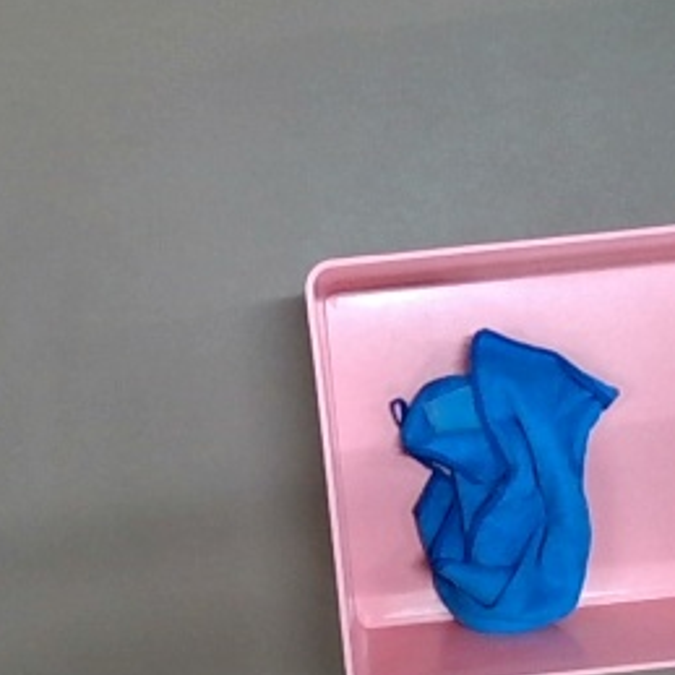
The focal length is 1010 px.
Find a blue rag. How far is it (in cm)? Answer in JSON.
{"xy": [501, 431], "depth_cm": 61.6}
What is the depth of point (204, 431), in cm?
64.0
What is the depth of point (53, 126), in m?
0.61
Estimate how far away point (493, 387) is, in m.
0.61
